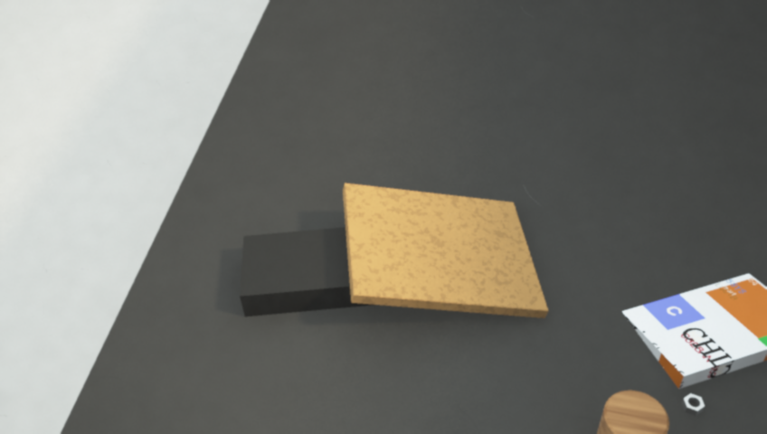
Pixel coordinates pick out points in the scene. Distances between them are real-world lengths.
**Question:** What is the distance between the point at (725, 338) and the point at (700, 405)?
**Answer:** 49 millimetres

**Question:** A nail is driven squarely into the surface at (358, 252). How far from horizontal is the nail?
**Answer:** 75°

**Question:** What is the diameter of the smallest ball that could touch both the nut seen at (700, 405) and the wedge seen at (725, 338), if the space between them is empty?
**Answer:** 7 millimetres

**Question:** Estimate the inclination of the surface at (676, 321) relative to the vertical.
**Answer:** 78°

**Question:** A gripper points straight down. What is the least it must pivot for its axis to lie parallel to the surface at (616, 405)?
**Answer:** 90°

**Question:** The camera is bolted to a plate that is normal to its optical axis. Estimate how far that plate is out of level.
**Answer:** 47°

